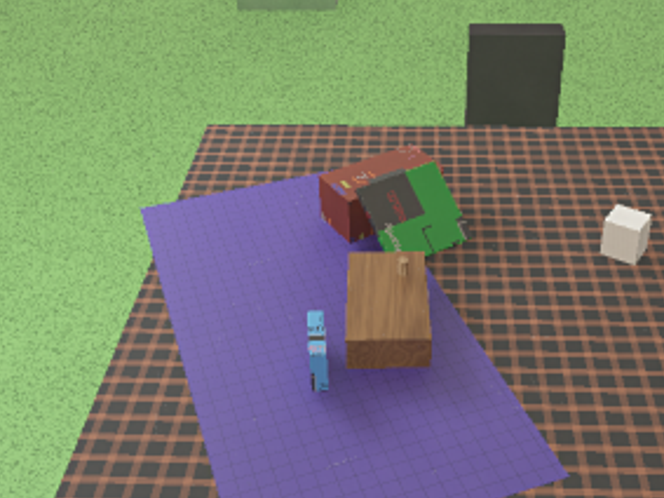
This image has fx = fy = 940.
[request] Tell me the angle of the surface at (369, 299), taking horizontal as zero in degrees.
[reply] Approximately 0°.
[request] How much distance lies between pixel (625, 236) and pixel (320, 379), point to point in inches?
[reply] Approximately 12.7 inches.
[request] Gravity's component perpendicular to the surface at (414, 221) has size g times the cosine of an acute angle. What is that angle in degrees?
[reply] Approximately 39°.
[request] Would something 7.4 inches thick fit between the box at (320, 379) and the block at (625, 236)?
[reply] Yes.
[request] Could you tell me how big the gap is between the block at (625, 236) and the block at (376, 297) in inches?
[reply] Approximately 6.8 inches.
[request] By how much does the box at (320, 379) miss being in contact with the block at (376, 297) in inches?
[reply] Approximately 0.6 inches.
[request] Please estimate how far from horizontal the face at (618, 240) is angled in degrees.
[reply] Approximately 90°.
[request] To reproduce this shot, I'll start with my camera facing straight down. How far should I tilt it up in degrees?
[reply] Approximately 54°.
